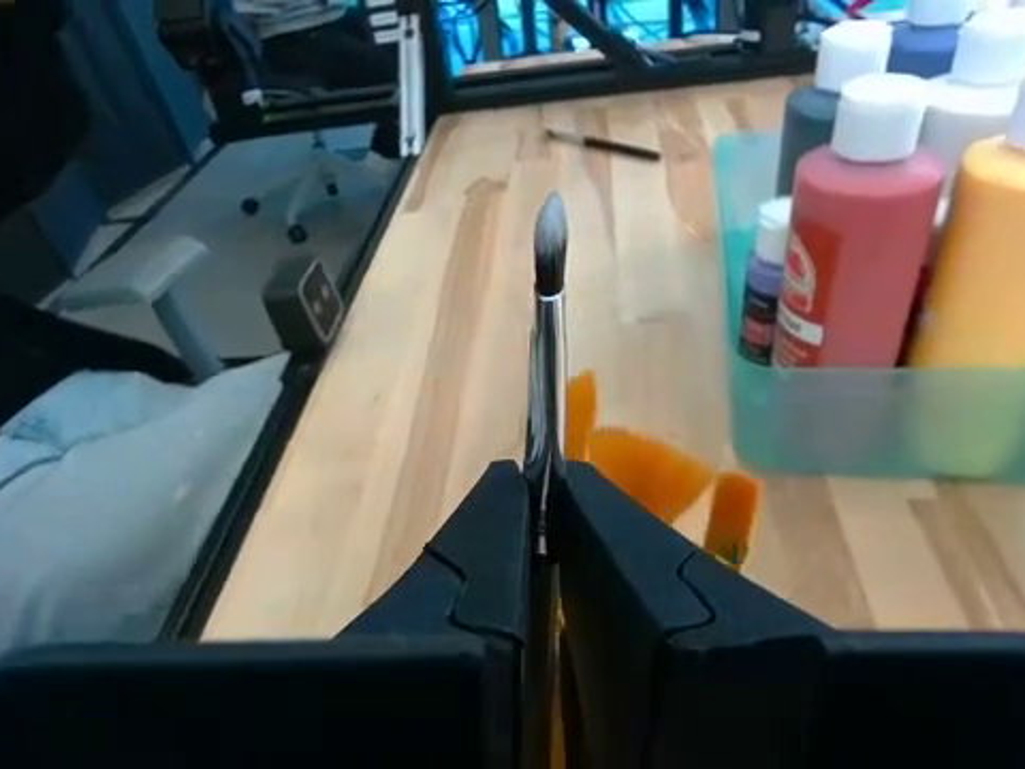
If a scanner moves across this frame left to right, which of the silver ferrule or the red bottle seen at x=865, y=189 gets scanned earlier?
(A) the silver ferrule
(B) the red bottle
A
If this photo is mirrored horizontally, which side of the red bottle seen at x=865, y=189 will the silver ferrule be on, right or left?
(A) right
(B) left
A
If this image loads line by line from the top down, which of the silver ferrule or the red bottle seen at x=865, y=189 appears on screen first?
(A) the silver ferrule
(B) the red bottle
B
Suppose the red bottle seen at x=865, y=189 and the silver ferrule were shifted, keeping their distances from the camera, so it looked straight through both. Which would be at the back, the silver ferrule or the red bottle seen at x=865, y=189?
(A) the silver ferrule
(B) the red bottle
B
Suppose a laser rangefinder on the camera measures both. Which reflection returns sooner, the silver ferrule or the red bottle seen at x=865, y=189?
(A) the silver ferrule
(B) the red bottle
A
